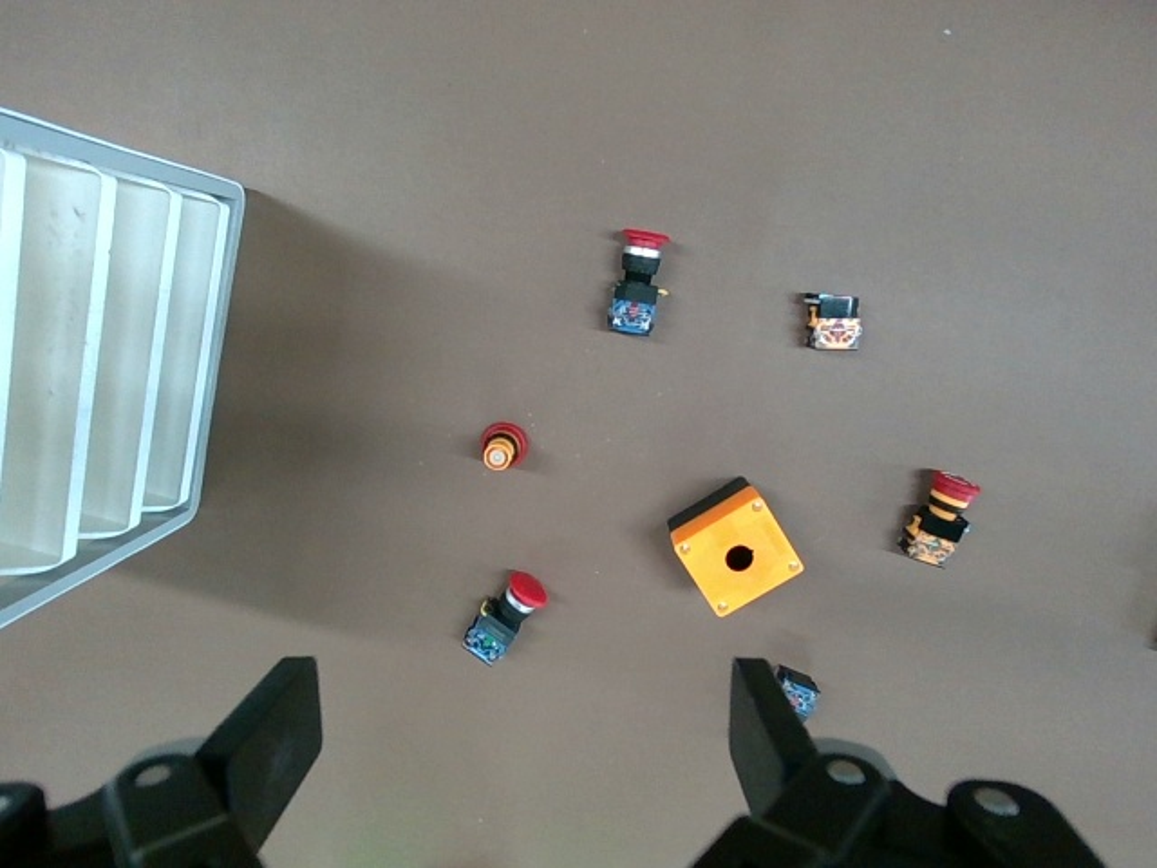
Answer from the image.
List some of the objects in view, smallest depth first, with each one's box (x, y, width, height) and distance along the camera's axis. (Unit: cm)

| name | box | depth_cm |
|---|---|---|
| gray plastic tray | [0, 108, 244, 519] | 44.5 |
| small toy figure | [607, 228, 64, 108] | 53.8 |
| small toy figure | [804, 293, 58, 58] | 53.9 |
| yellow block | [667, 477, 137, 140] | 54.0 |
| small toy figure | [481, 421, 49, 49] | 55.5 |
| small toy figure | [898, 470, 84, 98] | 57.6 |
| small toy figure | [463, 571, 85, 94] | 59.8 |

